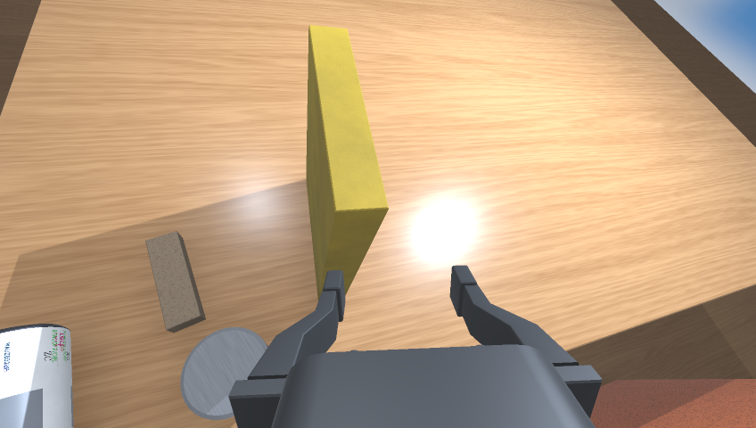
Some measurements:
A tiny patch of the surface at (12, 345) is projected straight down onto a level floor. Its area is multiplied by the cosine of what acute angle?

about 32 deg

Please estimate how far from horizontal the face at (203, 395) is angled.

about 0 deg

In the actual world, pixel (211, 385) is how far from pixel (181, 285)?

about 0.12m

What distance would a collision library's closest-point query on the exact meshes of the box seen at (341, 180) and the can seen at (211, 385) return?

about 0.08m

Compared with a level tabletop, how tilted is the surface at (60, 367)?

about 81 deg

